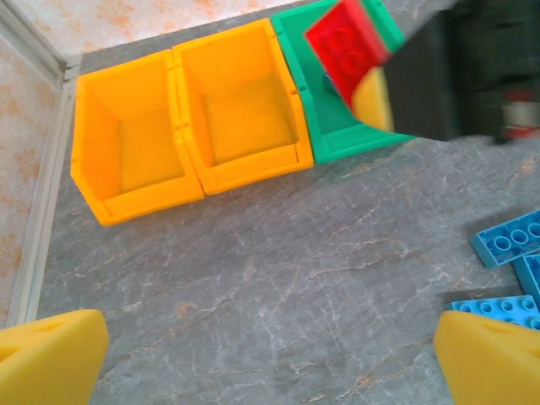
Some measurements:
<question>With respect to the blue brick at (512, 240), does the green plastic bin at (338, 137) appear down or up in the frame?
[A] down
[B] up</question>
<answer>B</answer>
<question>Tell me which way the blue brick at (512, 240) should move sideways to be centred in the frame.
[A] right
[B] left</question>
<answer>B</answer>
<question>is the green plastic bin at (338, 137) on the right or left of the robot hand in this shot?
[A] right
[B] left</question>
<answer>A</answer>
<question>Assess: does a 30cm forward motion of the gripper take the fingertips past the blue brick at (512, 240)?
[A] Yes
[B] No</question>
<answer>A</answer>
